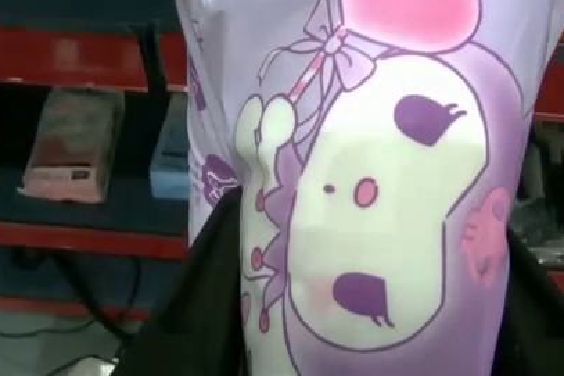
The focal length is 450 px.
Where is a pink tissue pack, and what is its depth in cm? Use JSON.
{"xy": [72, 153], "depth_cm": 71.4}
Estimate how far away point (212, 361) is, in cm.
7.6
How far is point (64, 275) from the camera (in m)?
1.062
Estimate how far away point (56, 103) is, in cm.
74.4
